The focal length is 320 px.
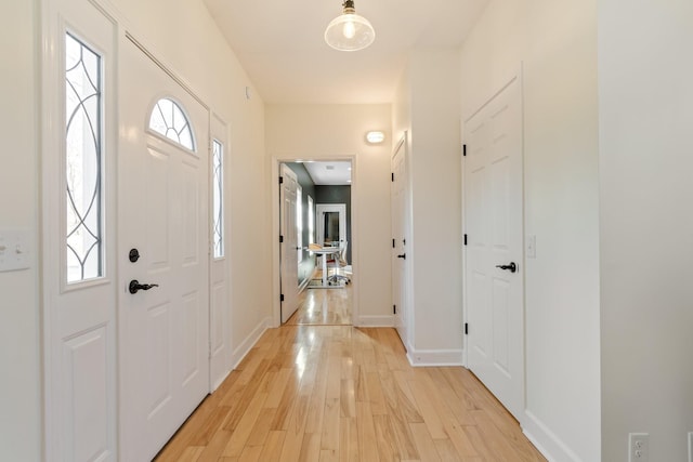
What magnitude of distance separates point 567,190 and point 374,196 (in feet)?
8.43

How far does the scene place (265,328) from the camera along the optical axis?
3812mm

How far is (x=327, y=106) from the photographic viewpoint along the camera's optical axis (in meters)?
3.96

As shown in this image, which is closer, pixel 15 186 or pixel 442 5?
pixel 15 186

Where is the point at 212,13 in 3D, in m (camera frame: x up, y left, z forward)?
(1.58, 0.97, 2.34)

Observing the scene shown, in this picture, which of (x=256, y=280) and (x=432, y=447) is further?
(x=256, y=280)

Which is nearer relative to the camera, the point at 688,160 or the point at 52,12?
the point at 52,12

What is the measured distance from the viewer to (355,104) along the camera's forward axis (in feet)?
13.0

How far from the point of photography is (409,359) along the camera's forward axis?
2867 mm

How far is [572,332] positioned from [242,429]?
181 cm

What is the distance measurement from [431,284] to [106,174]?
236 centimetres

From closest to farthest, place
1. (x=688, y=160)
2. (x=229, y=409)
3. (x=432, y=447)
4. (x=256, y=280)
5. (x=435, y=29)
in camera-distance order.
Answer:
(x=688, y=160) → (x=432, y=447) → (x=229, y=409) → (x=435, y=29) → (x=256, y=280)

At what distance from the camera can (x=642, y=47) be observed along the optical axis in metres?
1.29

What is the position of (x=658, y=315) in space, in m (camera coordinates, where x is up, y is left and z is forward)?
(-0.34, -1.24, 1.28)

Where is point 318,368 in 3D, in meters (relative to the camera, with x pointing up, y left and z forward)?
(-1.15, 0.23, 2.70)

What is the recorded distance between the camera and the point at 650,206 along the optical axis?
1.28 metres

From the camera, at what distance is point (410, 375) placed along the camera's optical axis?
258 centimetres

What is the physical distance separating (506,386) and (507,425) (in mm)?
239

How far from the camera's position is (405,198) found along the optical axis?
3129mm

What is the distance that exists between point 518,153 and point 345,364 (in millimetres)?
2101

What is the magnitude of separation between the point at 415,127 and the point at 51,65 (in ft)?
7.81

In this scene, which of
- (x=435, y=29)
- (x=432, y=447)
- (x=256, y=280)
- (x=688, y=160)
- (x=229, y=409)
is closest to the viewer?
(x=688, y=160)

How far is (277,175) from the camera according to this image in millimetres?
3953
